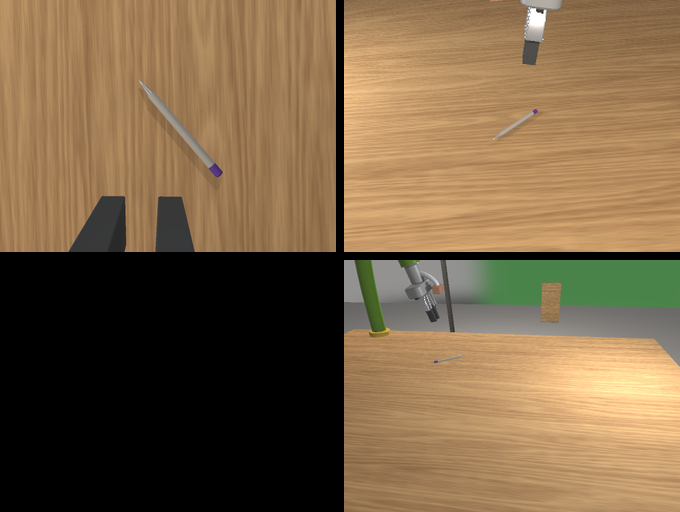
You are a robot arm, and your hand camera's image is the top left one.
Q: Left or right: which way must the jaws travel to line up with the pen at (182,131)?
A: right
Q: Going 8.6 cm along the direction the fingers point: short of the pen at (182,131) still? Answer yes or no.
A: yes
